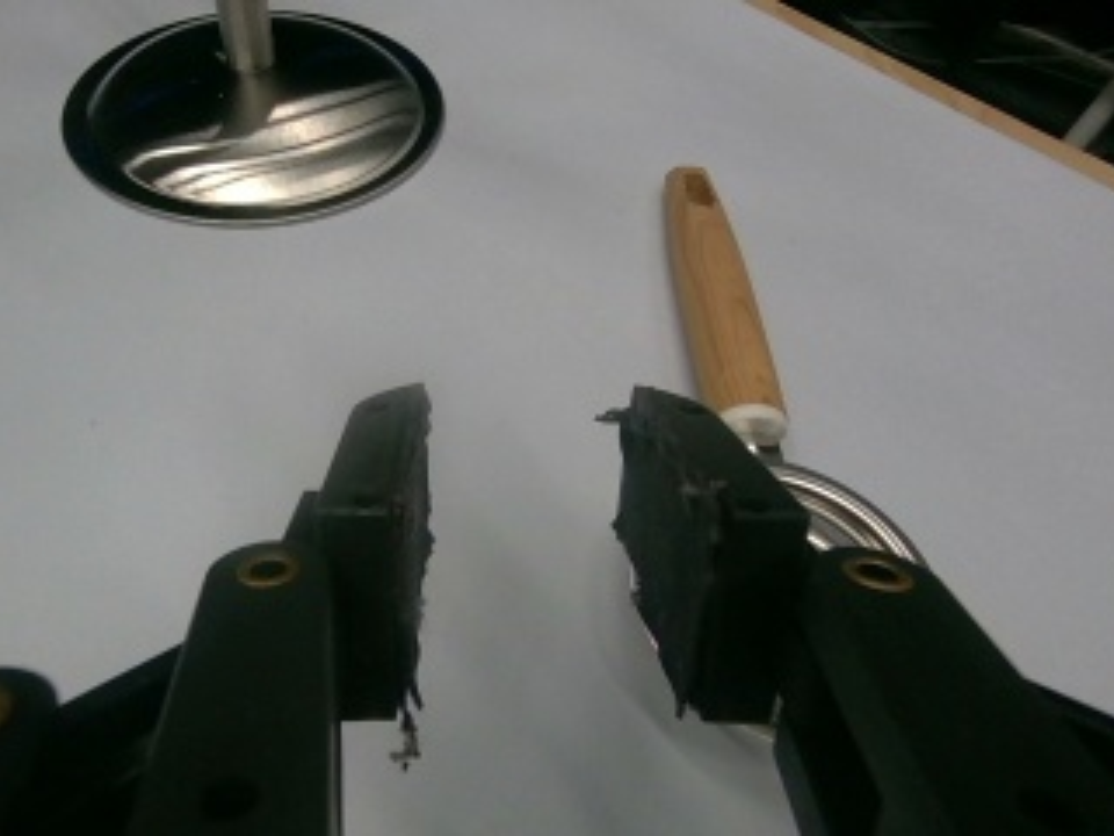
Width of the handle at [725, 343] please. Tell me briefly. The span of the handle at [725, 343] from edge to edge is 0.021 meters.
